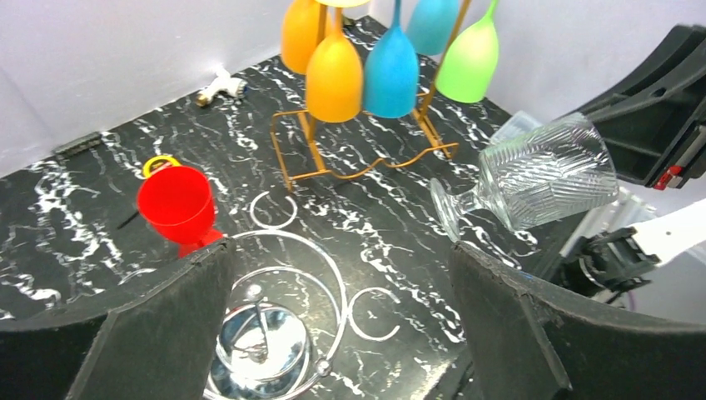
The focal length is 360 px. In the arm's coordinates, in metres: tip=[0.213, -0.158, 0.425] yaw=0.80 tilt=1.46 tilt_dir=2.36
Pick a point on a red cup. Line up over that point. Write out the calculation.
Red cup: at (175, 195)
Spot straight below the gripper: (295, 381)
Error right in the picture ~ -0.178 m
Error up in the picture ~ 0.198 m
Picture right, in the arm's axes = (cos(yaw), sin(yaw)) = (cos(0.80), sin(0.80)) = (0.697, 0.717)
Picture up, in the arm's axes = (-sin(yaw), cos(yaw)) = (-0.717, 0.697)
Move = error right * picture right + error up * picture up = -0.178 * (0.697, 0.717) + 0.198 * (-0.717, 0.697) = (-0.266, 0.010) m
New position = tip + move = (0.213, -0.158) + (-0.266, 0.010) = (-0.053, -0.148) m
Distance to move = sqrt((-0.266)**2 + 0.010**2) = 0.266 m
Lined up before the move (within 0.02 m)? 0.266 >= 0.02, so no
